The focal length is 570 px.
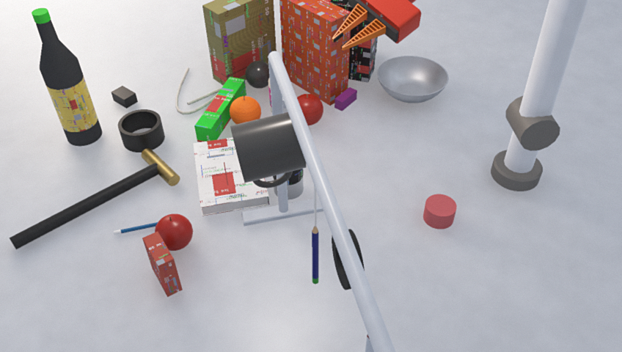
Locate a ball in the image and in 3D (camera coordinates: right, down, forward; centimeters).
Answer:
(257,74), at (-12.6, -24.1, 135.8)

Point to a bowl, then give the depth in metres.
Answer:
(412,78), 1.416 metres

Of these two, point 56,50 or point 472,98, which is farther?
point 472,98

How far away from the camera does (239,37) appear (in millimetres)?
1345

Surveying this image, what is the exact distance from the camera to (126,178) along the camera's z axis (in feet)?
3.75

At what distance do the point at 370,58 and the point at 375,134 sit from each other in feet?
0.72

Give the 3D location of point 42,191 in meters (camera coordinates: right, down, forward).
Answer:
(-0.543, 0.030, 1.155)

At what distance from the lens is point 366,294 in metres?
0.54

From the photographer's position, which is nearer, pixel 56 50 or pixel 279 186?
pixel 279 186

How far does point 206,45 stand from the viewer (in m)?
1.55

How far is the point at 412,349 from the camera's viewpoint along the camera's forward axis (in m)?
0.90

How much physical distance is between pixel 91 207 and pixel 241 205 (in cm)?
28.9

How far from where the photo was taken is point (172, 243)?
100.5 cm

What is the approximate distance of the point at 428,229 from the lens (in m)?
1.07

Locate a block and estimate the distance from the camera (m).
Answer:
(345, 99), 1.328 m

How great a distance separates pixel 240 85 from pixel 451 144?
1.644ft

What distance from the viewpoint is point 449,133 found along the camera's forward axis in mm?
1275

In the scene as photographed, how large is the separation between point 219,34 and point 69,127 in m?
0.39

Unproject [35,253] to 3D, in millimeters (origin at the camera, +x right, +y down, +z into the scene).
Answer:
(-501, 141, 1040)

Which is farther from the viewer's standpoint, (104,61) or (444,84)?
(104,61)
